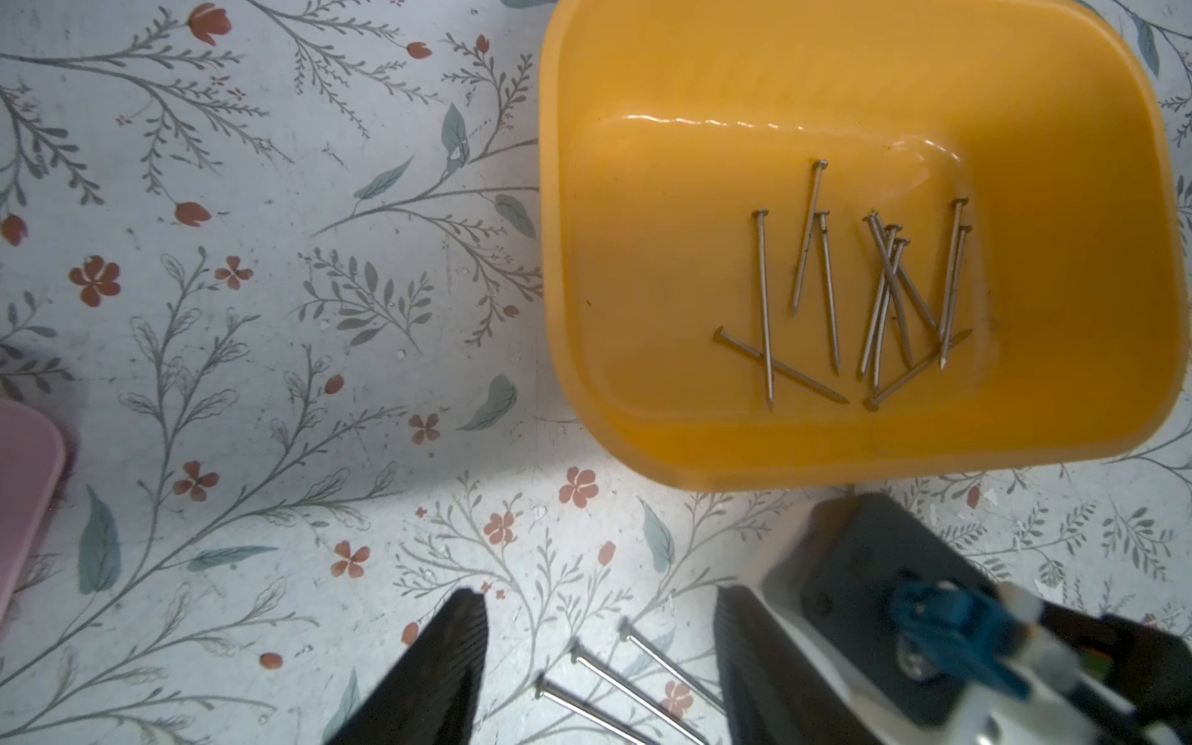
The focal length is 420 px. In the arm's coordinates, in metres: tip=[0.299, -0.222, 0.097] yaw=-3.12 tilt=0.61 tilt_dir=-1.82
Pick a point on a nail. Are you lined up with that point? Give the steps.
Nail: at (722, 337)
Going straight down, the gripper lands at: (560, 523)
Gap right in the image ≈ 0.073 m
Gap up in the image ≈ 0.075 m
Image right, in the arm's axes = (cos(yaw), sin(yaw)) = (cos(-3.12), sin(-3.12)) = (-1.000, -0.022)
Image up, in the arm's axes = (-sin(yaw), cos(yaw)) = (0.022, -1.000)
Move = gap right × image right + gap up × image up = 0.073 × (-1.000, -0.022) + 0.075 × (0.022, -1.000) = (-0.071, -0.077) m
New position = tip + move = (0.299, -0.222) + (-0.071, -0.077) = (0.228, -0.299) m
Length of the move = √((-0.071)² + (-0.077)²) = 0.105 m
Lined up (within 0.02 m)? 0.105 ≥ 0.02, so no
